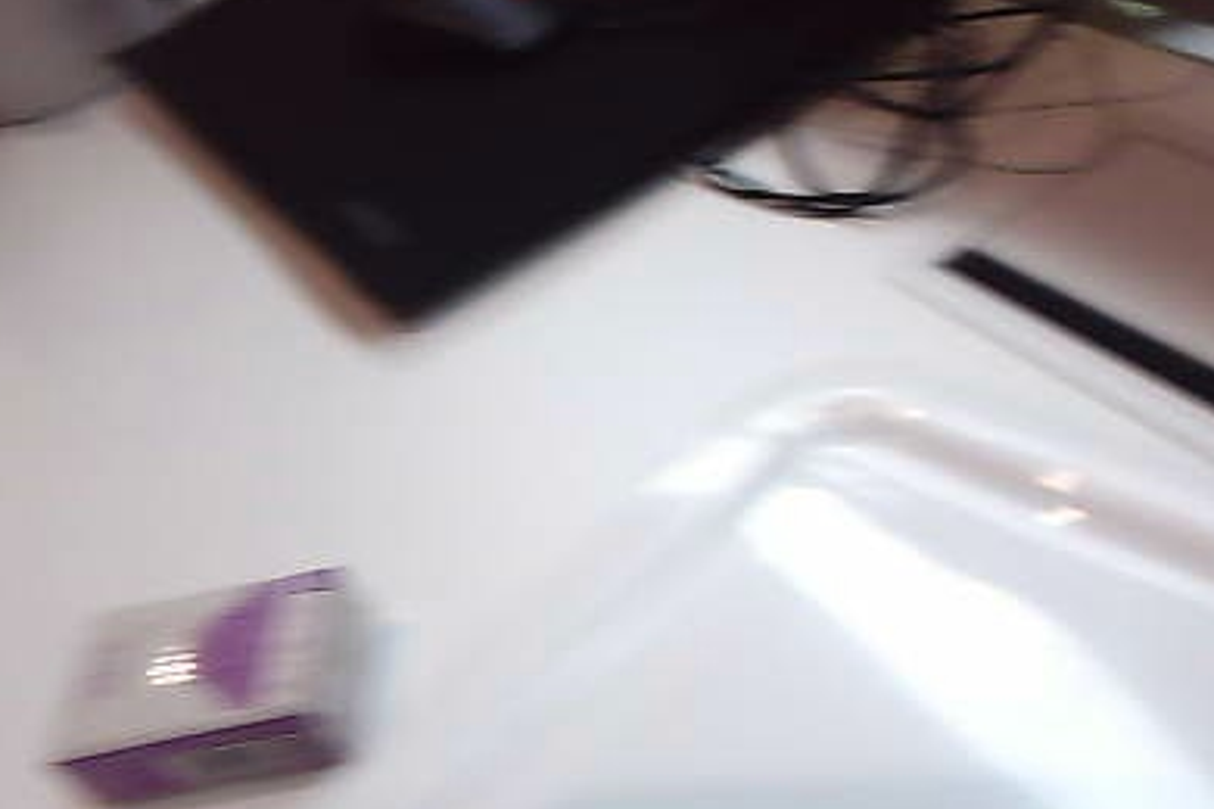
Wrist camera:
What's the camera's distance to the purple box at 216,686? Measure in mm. about 365 mm
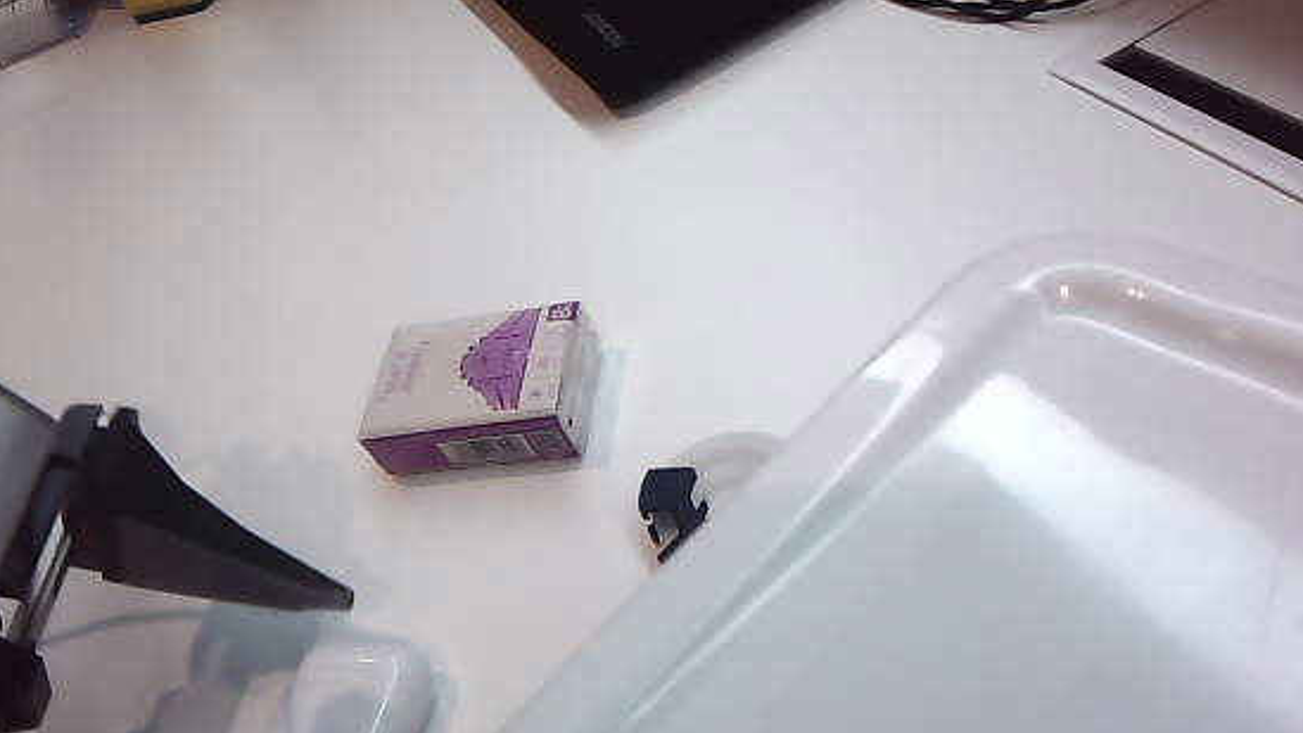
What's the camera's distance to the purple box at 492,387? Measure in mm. about 354 mm
